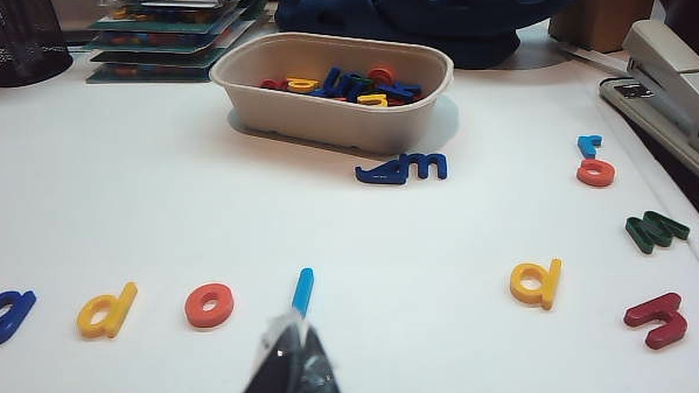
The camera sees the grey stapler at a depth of 384 mm.
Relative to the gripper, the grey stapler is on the right.
